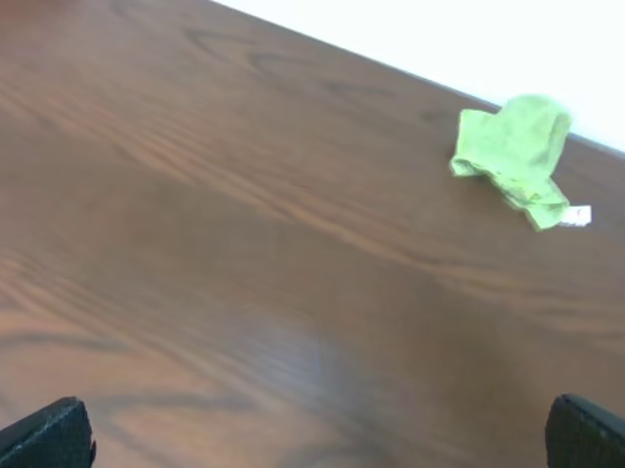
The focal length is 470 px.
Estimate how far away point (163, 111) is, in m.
0.519
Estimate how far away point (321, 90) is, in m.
0.601
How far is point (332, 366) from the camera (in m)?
0.377
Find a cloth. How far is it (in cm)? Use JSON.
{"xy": [510, 140], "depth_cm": 54.2}
